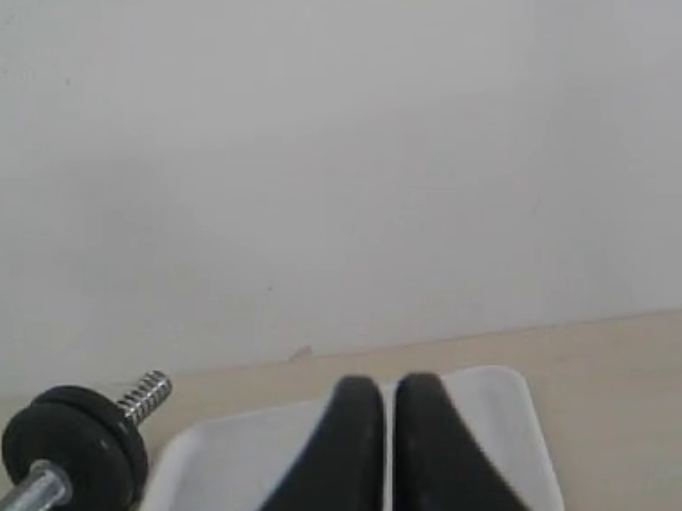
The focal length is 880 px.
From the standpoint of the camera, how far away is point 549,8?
0.613 metres

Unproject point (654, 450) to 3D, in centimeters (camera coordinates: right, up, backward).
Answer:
(19.2, -11.9, -54.4)

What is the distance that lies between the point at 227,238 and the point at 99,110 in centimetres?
14.1

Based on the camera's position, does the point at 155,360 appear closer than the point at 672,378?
No

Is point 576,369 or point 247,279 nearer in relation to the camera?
point 576,369

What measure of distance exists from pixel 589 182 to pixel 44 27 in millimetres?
432

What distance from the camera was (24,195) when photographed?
2.453 ft

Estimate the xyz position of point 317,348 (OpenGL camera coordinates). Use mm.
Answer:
(-19, -78, -761)

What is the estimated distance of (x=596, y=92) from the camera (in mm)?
633

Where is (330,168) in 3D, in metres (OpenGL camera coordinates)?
(-0.008, 0.068, -0.692)

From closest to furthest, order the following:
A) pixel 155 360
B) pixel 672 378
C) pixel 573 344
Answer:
pixel 672 378 < pixel 573 344 < pixel 155 360

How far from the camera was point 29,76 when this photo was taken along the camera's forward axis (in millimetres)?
705

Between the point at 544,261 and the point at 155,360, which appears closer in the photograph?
the point at 544,261

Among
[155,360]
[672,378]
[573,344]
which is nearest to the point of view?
[672,378]

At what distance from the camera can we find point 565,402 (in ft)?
2.029

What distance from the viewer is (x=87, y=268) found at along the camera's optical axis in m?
0.765

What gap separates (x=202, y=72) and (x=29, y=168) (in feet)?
0.563

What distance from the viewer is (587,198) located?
66.7cm

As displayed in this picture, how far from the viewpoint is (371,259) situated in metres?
0.719

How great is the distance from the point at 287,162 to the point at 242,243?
82 millimetres

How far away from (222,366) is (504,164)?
30.3cm

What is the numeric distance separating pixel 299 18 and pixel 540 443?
0.342m

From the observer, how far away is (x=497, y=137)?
0.659 meters
